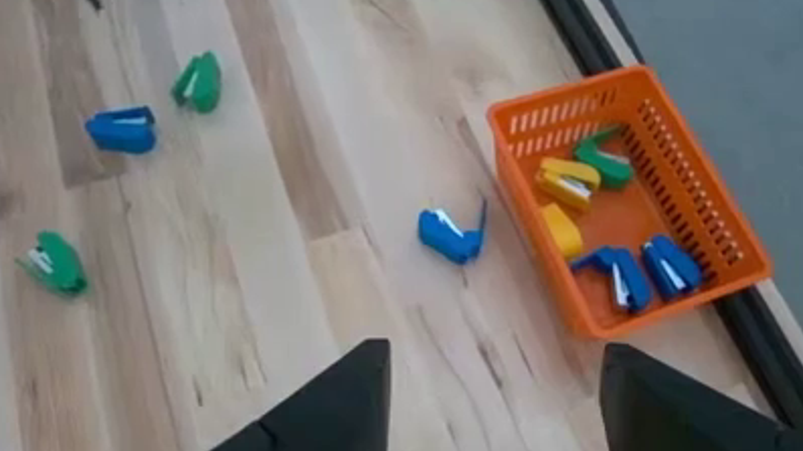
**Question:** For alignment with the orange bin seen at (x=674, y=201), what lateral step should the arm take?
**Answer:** Looks like 14 cm right.

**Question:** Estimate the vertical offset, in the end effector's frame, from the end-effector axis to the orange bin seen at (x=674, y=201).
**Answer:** You'd move 6 cm down.

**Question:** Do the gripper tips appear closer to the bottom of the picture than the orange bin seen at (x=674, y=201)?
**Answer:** Yes.

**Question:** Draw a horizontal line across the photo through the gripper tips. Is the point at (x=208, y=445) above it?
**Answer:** No.

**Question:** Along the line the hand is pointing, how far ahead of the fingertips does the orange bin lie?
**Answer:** Approximately 30 cm.

